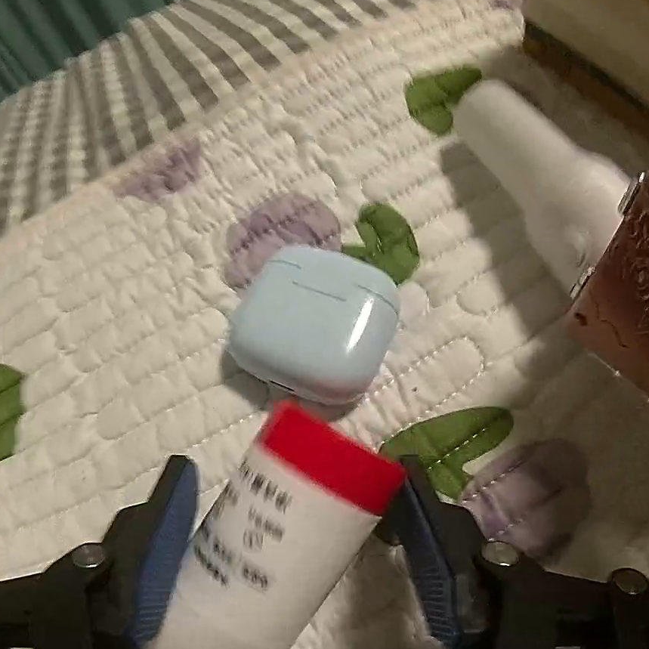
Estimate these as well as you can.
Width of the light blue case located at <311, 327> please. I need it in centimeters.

That'd be about 4.5 cm.

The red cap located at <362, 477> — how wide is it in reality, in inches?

Approximately 0.5 in.

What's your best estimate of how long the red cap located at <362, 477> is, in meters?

0.033 m, roughly.

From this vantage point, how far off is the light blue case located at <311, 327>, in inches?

5.2 in or so.

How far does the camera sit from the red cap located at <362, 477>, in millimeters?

I'd say 97 mm.

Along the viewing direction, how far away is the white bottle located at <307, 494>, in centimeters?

9.5 cm from the camera.

